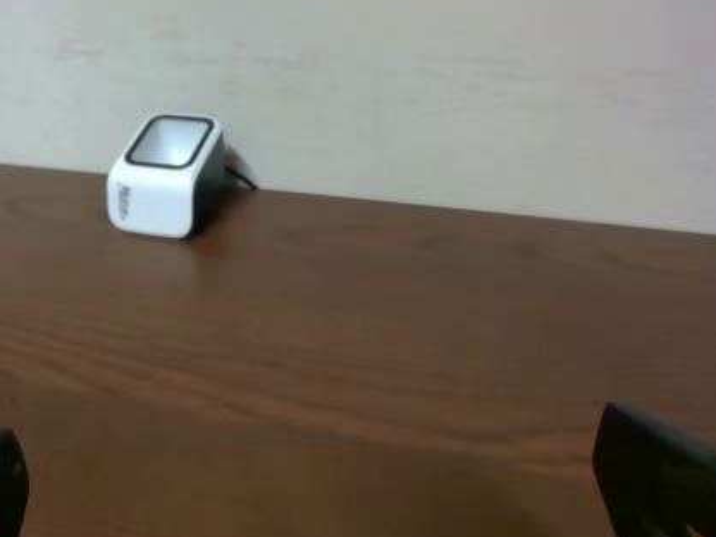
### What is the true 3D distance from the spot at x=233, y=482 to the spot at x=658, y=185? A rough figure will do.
51 cm.

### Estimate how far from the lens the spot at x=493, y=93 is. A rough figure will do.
56 cm.

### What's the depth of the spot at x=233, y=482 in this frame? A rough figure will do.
29 cm.

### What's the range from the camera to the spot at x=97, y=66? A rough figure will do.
58 cm.

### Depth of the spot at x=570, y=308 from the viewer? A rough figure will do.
47 cm.

